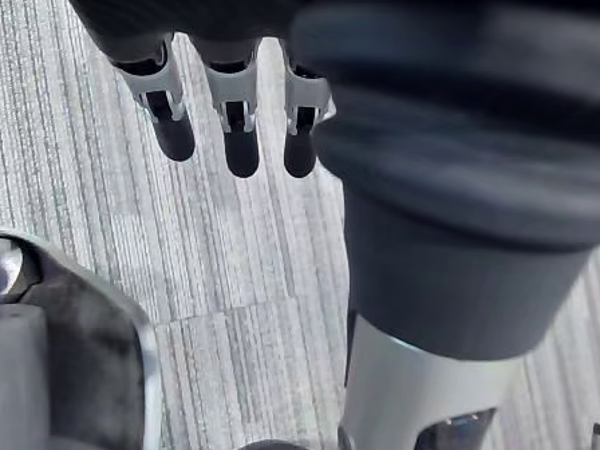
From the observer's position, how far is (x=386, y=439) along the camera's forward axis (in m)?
0.077

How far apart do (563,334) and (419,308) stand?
85.5 cm

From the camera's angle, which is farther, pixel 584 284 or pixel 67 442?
pixel 584 284

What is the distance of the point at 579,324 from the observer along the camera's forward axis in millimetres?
778

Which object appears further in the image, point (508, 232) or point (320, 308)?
point (320, 308)

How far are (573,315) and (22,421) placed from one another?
905 millimetres

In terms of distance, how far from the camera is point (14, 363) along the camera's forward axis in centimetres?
13.5

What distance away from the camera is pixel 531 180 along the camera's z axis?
0.049 meters

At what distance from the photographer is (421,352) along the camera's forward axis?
0.212ft

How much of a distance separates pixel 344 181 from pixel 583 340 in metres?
0.935

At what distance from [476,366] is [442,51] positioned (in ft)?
0.157

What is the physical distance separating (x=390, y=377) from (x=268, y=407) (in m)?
0.375

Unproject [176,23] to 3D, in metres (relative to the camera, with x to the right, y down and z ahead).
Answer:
(-0.022, -0.036, 0.074)

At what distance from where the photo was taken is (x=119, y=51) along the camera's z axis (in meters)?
0.093

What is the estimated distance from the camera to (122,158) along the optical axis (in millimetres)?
370

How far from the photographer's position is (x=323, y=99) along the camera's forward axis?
0.424 feet

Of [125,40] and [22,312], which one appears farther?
[22,312]

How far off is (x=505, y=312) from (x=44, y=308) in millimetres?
160

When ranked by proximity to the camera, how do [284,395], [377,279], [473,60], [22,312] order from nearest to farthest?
[473,60] → [377,279] → [22,312] → [284,395]

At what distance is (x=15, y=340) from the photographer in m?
0.137

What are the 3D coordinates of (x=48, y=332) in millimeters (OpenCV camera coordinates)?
(-94, 41, 155)

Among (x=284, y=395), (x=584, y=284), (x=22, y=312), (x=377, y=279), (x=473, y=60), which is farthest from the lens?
(x=584, y=284)

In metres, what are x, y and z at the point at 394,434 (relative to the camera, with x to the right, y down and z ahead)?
(0.018, 0.040, 0.075)
